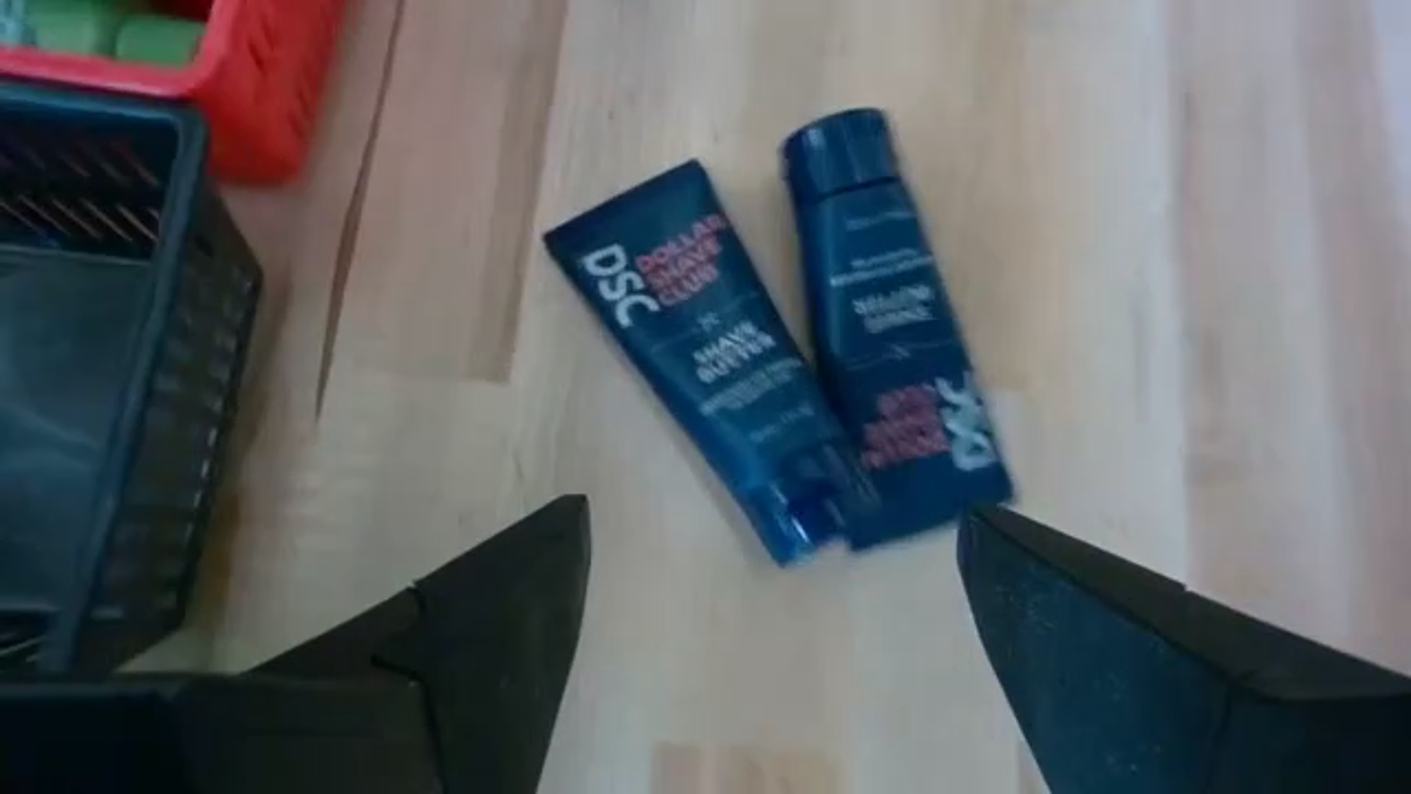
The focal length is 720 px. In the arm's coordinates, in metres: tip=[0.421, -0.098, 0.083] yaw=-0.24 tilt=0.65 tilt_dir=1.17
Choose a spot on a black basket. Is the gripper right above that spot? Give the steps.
Black basket: pixel (100, 378)
Going straight down, the gripper lands at: (719, 563)
Offset right in the picture ~ -0.148 m
Offset up in the picture ~ 0.042 m
Picture right, in the arm's axes = (cos(yaw), sin(yaw)) = (cos(-0.24), sin(-0.24)) = (0.971, -0.238)
Picture up, in the arm's axes = (-sin(yaw), cos(yaw)) = (0.238, 0.971)
Move = offset right * picture right + offset up * picture up = -0.148 * (0.971, -0.238) + 0.042 * (0.238, 0.971) = (-0.134, 0.076) m
Target = tip + move = (0.421, -0.098) + (-0.134, 0.076) = (0.287, -0.022) m
Distance to move = sqrt((-0.134)**2 + 0.076**2) = 0.154 m
Lined up (within 0.02 m)? 0.154 >= 0.02, so no
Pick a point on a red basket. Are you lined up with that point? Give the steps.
Red basket: pixel (221, 65)
Going straight down, the gripper lands at: (719, 563)
Offset right in the picture ~ -0.099 m
Offset up in the picture ~ 0.083 m
Picture right, in the arm's axes = (cos(yaw), sin(yaw)) = (cos(-0.24), sin(-0.24)) = (0.971, -0.238)
Picture up, in the arm's axes = (-sin(yaw), cos(yaw)) = (0.238, 0.971)
Move = offset right * picture right + offset up * picture up = -0.099 * (0.971, -0.238) + 0.083 * (0.238, 0.971) = (-0.076, 0.104) m
Target = tip + move = (0.421, -0.098) + (-0.076, 0.104) = (0.345, 0.006) m
Distance to move = sqrt((-0.076)**2 + 0.104**2) = 0.129 m
Lined up (within 0.02 m)? 0.129 >= 0.02, so no
